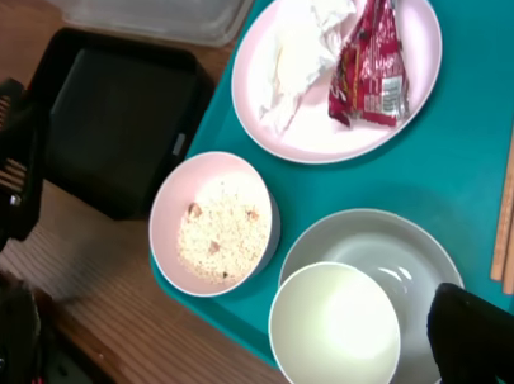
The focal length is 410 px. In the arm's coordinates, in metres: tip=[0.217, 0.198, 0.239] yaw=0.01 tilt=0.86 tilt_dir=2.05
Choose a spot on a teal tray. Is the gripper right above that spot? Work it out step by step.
Teal tray: pixel (428, 179)
Where the gripper would land: (370, 295)
Gap right in the picture: about 0.037 m
Gap up in the picture: about 0.083 m
Picture right, in the arm's axes = (cos(yaw), sin(yaw)) = (cos(0.01), sin(0.01)) = (1.000, 0.010)
Picture up, in the arm's axes = (-sin(yaw), cos(yaw)) = (-0.010, 1.000)
Move = gap right * picture right + gap up * picture up = 0.037 * (1.000, 0.010) + 0.083 * (-0.010, 1.000) = (0.036, 0.083) m
Target = tip + move = (0.217, 0.198) + (0.036, 0.083) = (0.253, 0.281) m
Distance to move = sqrt(0.036^2 + 0.083^2) = 0.090 m
Lined up (within 0.02 m)? 0.090 >= 0.02, so no
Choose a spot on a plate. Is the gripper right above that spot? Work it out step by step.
Plate: pixel (317, 142)
Where the gripper would land: (370, 295)
Gap right in the picture: about -0.046 m
Gap up in the picture: about 0.125 m
Picture right, in the arm's axes = (cos(yaw), sin(yaw)) = (cos(0.01), sin(0.01)) = (1.000, 0.010)
Picture up, in the arm's axes = (-sin(yaw), cos(yaw)) = (-0.010, 1.000)
Move = gap right * picture right + gap up * picture up = -0.046 * (1.000, 0.010) + 0.125 * (-0.010, 1.000) = (-0.047, 0.125) m
Target = tip + move = (0.217, 0.198) + (-0.047, 0.125) = (0.170, 0.323) m
Distance to move = sqrt((-0.047)^2 + 0.125^2) = 0.134 m
Lined up (within 0.02 m)? 0.134 >= 0.02, so no
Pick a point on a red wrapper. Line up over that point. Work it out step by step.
Red wrapper: pixel (368, 81)
Where the gripper would land: (370, 295)
Gap right in the picture: about 0.004 m
Gap up in the picture: about 0.169 m
Picture right, in the arm's axes = (cos(yaw), sin(yaw)) = (cos(0.01), sin(0.01)) = (1.000, 0.010)
Picture up, in the arm's axes = (-sin(yaw), cos(yaw)) = (-0.010, 1.000)
Move = gap right * picture right + gap up * picture up = 0.004 * (1.000, 0.010) + 0.169 * (-0.010, 1.000) = (0.002, 0.169) m
Target = tip + move = (0.217, 0.198) + (0.002, 0.169) = (0.219, 0.367) m
Distance to move = sqrt(0.002^2 + 0.169^2) = 0.169 m
Lined up already (within 0.02 m)? 0.169 >= 0.02, so no
